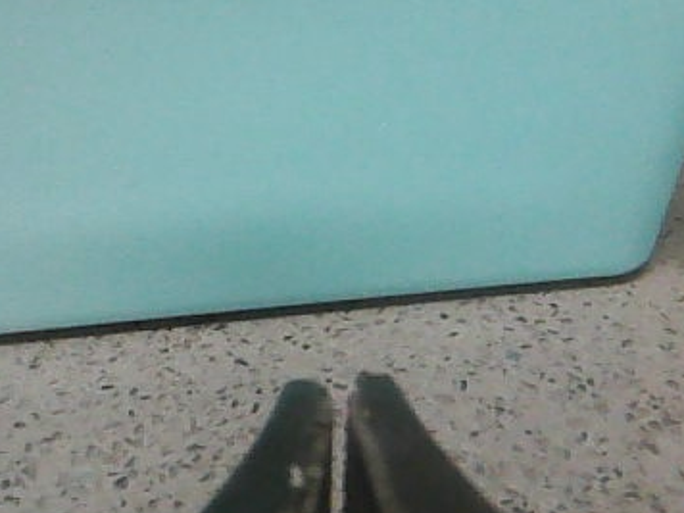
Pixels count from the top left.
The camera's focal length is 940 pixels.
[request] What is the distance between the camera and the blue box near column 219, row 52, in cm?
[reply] Approximately 16.2 centimetres.
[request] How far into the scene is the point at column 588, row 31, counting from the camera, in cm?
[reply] Somewhere near 17.0 centimetres.
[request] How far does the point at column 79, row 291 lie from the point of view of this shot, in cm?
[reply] 19.3 centimetres or so.
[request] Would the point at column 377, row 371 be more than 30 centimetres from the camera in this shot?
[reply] No
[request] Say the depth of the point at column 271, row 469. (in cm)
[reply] 8.8 centimetres from the camera.
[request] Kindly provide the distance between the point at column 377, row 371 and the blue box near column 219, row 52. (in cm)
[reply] My estimate is 7.3 centimetres.
